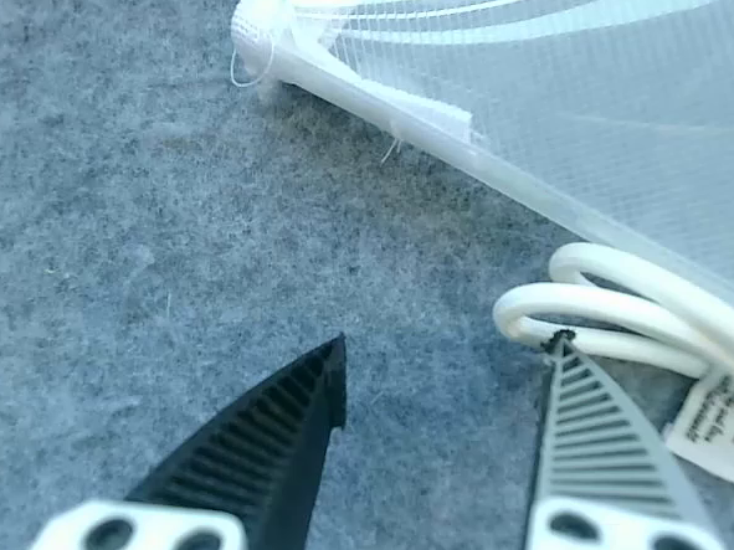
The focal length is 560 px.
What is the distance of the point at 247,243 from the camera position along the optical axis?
0.483 feet

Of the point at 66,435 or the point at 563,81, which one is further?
the point at 66,435

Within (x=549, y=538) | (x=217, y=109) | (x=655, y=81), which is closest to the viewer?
(x=549, y=538)

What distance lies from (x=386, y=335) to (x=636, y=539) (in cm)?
7.7

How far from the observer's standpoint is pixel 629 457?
0.086 meters

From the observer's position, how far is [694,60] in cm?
12.8

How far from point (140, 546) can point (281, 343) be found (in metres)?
0.074

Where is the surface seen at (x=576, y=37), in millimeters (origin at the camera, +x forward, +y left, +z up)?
(133, -49, 56)

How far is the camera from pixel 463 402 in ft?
0.441

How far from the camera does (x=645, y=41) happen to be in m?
0.130

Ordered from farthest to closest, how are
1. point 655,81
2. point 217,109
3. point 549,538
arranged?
point 217,109 > point 655,81 > point 549,538

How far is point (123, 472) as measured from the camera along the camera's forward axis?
0.489 ft

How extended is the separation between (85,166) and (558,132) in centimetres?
12.7

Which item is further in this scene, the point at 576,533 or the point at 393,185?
the point at 393,185

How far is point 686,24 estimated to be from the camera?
0.128 metres

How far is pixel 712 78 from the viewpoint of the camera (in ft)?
0.416

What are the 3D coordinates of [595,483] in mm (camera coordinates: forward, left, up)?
(82, -33, -30)

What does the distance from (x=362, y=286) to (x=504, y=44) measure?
6.8cm

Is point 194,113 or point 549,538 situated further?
point 194,113

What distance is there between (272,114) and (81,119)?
0.188ft

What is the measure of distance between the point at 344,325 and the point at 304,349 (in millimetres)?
12

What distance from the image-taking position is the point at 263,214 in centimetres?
14.7

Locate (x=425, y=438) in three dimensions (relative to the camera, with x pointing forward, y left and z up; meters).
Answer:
(0.135, -0.014, -0.039)
